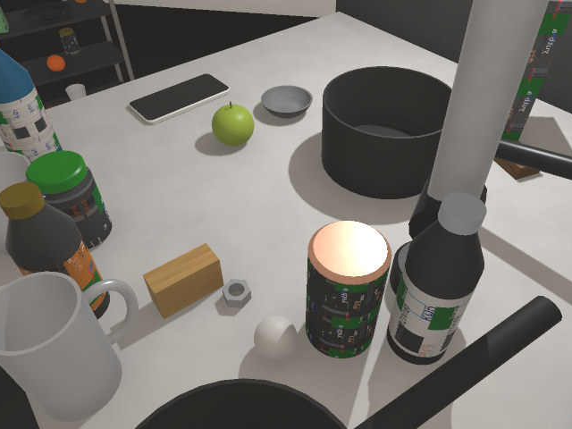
**What's the range from the camera to the jar at pixel (x=71, y=192)? I need it in mm. Return JSON.**
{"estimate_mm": 464}

**From this vantage point, how far off is the block at pixel (x=184, y=280)? I need it in mm. Return JSON.**
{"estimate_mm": 440}

**The nut at pixel (x=235, y=287) is how far from the camera? I need it in mm. Return JSON.**
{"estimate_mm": 474}

**Which of point (x=451, y=323) and point (x=405, y=135) is the camera farther from? Return JSON.**
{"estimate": "point (x=405, y=135)"}

**Say the depth of point (x=56, y=164). I need it in mm. Return JSON.**
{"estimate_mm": 469}

**In this picture, how far from the camera is the mug at pixel (x=67, y=359)? I need it in mm. Return JSON.**
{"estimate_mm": 333}

**So how far is the mug at pixel (x=67, y=359) from the nut at pixel (x=235, y=287)? I need it in mm. Return JSON.**
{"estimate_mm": 179}

**quick check: point (x=85, y=409) or point (x=511, y=347) closer to cam? Return JSON.**
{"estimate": "point (x=511, y=347)"}

